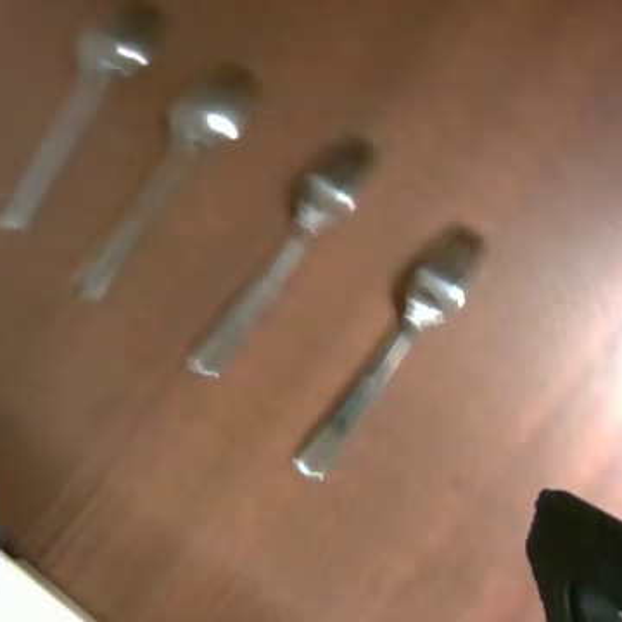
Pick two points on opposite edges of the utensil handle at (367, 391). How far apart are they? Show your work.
Real span: about 11.5 cm
Opposite edges: (304, 473), (414, 333)
Apparent span = sqrt((414 - 304)^2 + (473 - 333)^2) = 178 px
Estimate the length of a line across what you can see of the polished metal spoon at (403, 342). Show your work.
Real span: about 18.5 cm
Opposite edges: (316, 479), (472, 234)
Apparent span = sqrt((472 - 316)^2 + (479 - 234)^2) = 290 px
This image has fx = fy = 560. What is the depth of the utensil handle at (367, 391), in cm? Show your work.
Distance = focal length * real span / apparent span = 560 * 11.5 / 178 = 36.2 cm
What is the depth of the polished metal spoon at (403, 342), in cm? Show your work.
Distance = focal length * real span / apparent span = 560 * 18.5 / 290 = 35.7 cm
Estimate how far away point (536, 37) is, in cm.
35.5
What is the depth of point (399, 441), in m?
0.354
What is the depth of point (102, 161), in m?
0.400
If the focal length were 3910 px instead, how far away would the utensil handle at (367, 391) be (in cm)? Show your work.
Distance = focal length * real span / apparent span = 3910 * 11.5 / 178 = 252.6 cm
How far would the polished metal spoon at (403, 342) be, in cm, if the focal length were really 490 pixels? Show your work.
Distance = focal length * real span / apparent span = 490 * 18.5 / 290 = 31.3 cm
